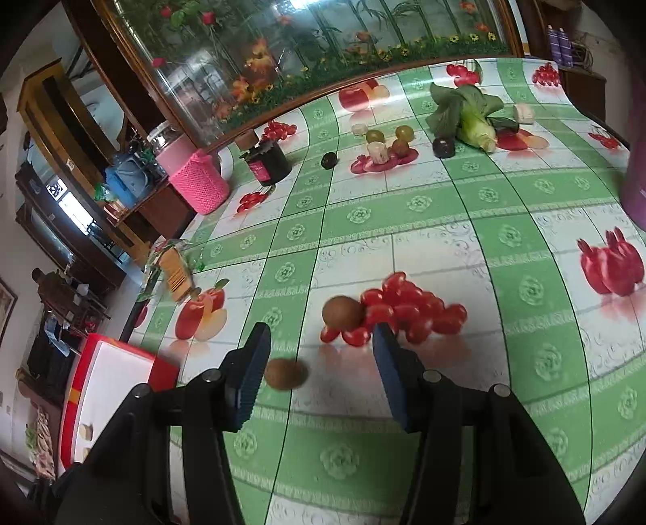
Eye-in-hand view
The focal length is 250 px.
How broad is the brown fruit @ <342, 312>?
approx. 26 mm

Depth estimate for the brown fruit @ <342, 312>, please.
approx. 150 mm

